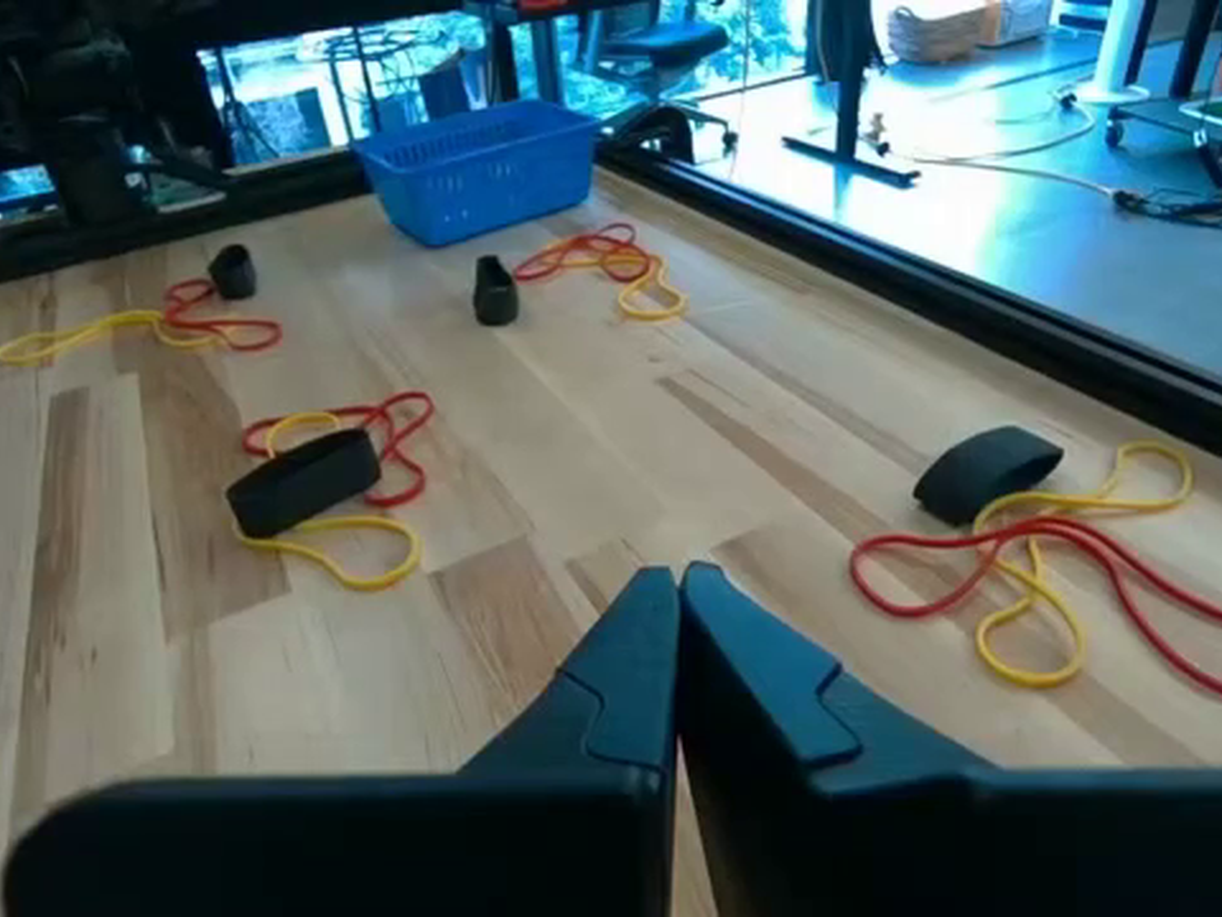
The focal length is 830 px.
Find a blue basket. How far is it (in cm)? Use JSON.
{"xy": [490, 166], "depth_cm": 53.5}
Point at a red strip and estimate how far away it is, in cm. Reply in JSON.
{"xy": [1050, 526], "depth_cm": 27.7}
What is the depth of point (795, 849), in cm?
5.8
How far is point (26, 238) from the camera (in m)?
0.605
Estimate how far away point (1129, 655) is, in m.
0.237
